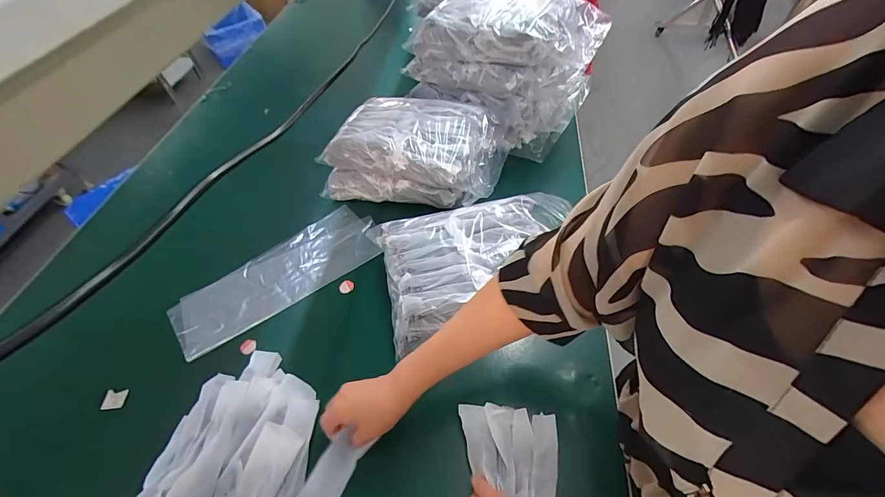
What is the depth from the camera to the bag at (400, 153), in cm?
72.8
